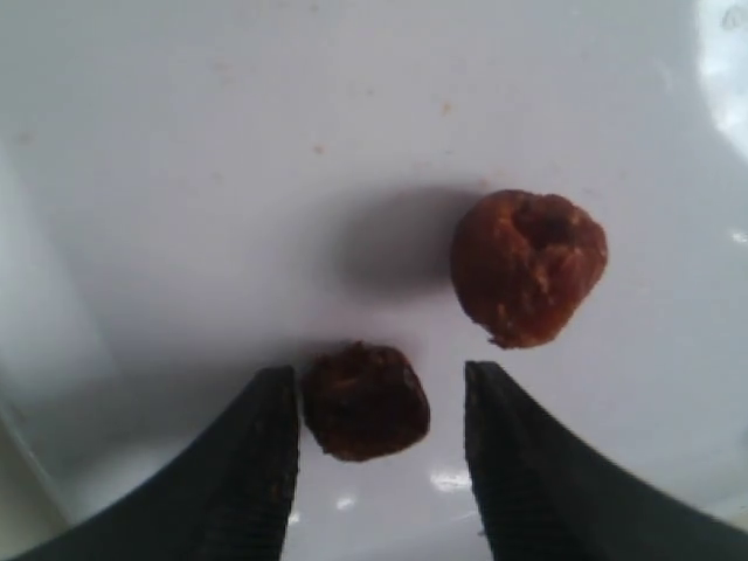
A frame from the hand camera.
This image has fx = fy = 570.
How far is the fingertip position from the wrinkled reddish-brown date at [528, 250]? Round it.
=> ~0.05 m
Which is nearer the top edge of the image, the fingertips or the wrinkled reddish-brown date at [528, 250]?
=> the wrinkled reddish-brown date at [528, 250]
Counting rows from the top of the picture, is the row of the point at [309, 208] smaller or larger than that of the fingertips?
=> smaller
